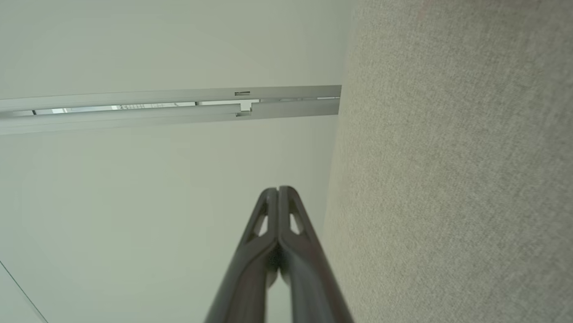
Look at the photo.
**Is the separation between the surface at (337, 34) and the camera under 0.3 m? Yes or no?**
no

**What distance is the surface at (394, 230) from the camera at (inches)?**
The camera is 10.1 in from the surface at (394, 230).

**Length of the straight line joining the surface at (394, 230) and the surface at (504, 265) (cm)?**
Around 10.3 cm, point to point.

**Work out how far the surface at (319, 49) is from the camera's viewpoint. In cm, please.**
I'd estimate 64.6 cm.

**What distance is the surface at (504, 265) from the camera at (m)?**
The depth is 0.156 m.

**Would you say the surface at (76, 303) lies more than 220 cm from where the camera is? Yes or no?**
no

